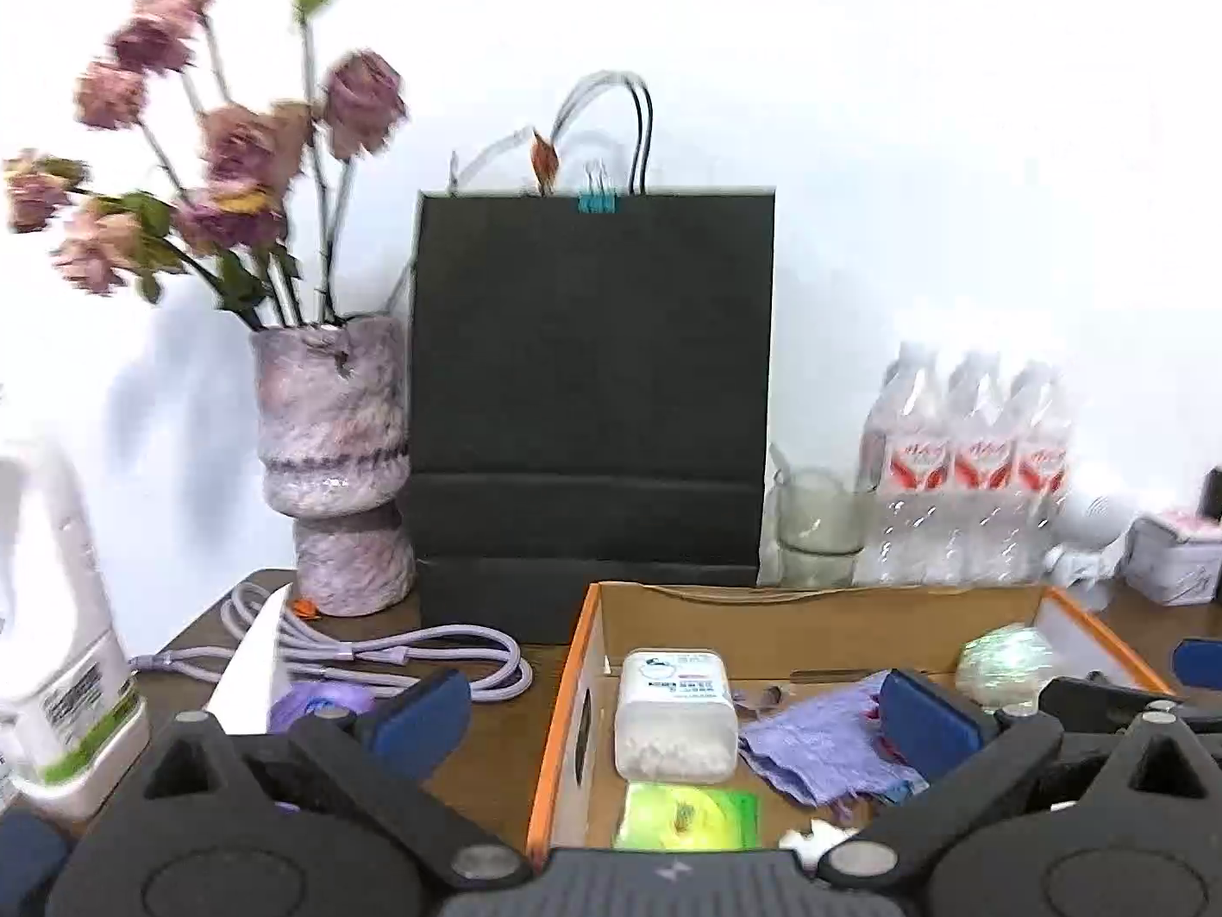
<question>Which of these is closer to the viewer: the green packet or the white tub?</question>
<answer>the green packet</answer>
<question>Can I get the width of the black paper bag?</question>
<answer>9.6 inches</answer>
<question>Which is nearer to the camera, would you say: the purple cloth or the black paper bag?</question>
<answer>the purple cloth</answer>
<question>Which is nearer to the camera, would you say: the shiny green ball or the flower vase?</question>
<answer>the shiny green ball</answer>
